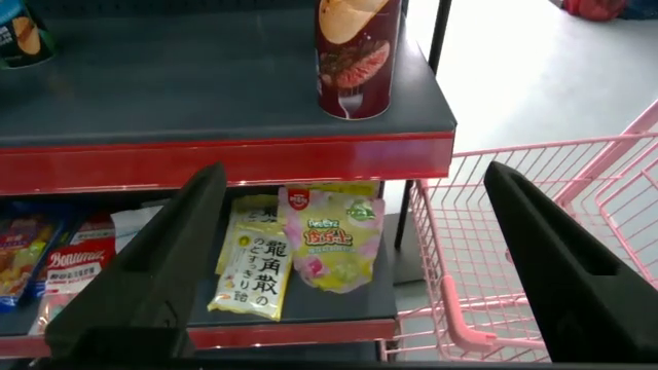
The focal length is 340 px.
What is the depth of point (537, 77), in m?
2.072
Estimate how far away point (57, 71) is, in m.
0.373
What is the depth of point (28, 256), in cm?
65.2
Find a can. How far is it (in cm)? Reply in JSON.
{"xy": [357, 24], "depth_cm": 22.9}
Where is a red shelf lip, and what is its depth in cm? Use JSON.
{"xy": [368, 330], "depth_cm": 59.2}
